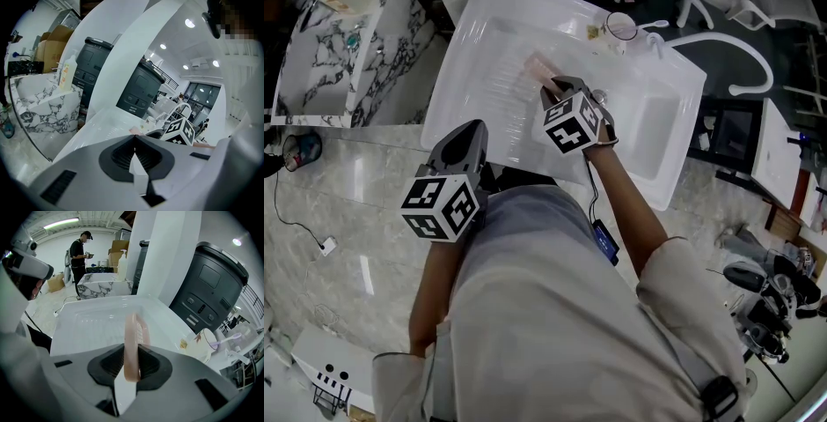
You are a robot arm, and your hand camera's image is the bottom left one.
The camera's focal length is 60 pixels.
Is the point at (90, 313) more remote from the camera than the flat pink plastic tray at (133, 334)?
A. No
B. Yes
B

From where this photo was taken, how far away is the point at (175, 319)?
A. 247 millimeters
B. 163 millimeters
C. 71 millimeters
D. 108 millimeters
A

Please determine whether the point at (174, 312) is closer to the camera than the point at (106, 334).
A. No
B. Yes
A

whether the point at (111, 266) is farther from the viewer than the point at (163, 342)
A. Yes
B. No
A

